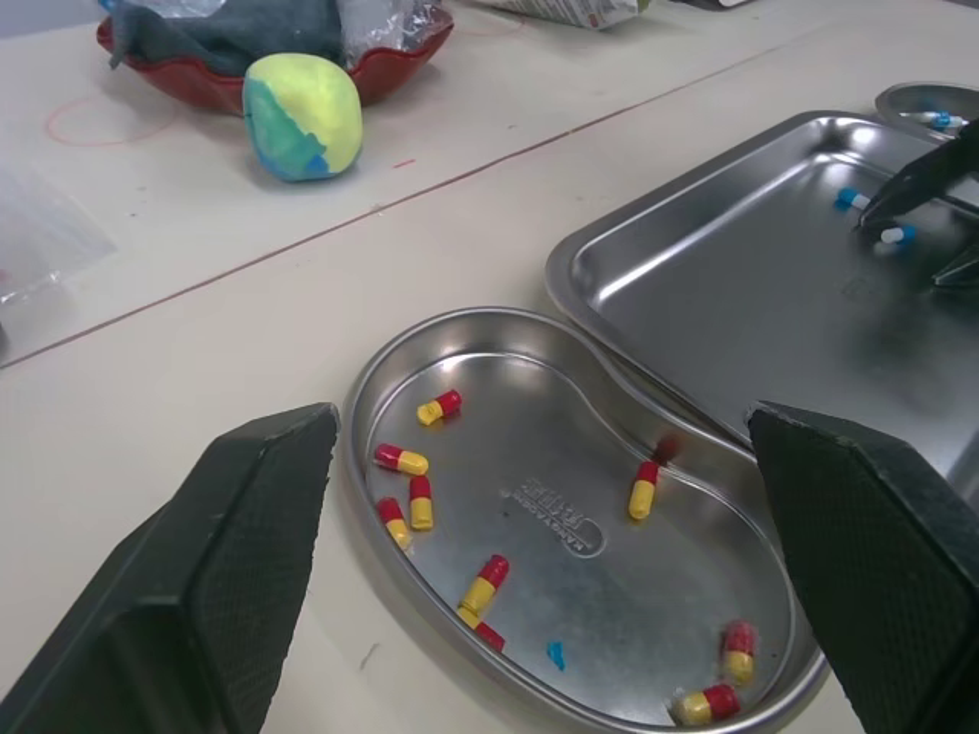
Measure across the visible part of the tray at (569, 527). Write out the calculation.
Actual size ≈ 16.8 cm
Opposite edges: (360, 379), (807, 695)
Apparent size = √((807 − 360)² + (695 − 379)²) = 547 px
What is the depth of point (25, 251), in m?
0.298
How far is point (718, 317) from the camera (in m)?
0.286
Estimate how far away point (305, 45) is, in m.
0.369
